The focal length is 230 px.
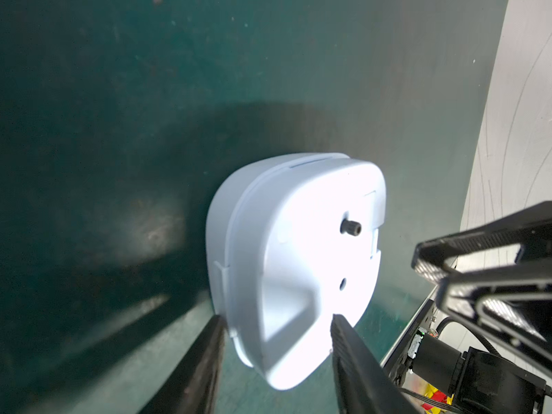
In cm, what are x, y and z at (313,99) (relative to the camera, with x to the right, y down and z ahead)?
(2.0, -5.4, 12.3)

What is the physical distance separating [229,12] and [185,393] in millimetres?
118

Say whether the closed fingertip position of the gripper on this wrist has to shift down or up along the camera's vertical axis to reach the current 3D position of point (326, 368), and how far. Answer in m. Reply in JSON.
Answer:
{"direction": "down", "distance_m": 0.085}

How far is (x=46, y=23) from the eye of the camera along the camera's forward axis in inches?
2.21

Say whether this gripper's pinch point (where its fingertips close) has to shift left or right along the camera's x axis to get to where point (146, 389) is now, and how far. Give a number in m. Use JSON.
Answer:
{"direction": "left", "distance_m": 0.054}

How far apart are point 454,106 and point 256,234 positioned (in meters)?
0.353

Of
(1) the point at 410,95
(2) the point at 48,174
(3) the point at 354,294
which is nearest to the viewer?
(2) the point at 48,174

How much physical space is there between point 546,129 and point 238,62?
2.022 ft

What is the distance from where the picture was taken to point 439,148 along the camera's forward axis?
29.3 centimetres

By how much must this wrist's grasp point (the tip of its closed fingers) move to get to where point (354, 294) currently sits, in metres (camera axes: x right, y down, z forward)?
(0.040, -0.005, 0.024)

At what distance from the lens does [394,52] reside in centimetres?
16.9

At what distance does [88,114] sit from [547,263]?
0.178 metres

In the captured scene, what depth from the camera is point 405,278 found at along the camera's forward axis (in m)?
0.312

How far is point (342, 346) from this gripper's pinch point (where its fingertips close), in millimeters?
26

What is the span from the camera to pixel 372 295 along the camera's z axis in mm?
244

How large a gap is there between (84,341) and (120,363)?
0.054ft

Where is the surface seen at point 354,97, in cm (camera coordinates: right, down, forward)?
(5.1, -6.6, 14.8)

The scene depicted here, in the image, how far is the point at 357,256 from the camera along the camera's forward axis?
11.5 centimetres

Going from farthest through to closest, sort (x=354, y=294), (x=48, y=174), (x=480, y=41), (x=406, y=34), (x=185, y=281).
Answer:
(x=480, y=41) → (x=406, y=34) → (x=354, y=294) → (x=185, y=281) → (x=48, y=174)

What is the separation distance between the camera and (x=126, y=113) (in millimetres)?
71

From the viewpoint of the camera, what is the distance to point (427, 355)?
0.376m

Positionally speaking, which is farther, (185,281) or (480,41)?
(480,41)

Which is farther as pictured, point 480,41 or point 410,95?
point 480,41

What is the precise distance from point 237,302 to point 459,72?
36.8cm

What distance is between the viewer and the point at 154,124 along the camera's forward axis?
0.076 meters

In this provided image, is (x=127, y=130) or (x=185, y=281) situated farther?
(x=185, y=281)

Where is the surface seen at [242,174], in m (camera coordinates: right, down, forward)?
(-0.014, -0.013, 0.095)
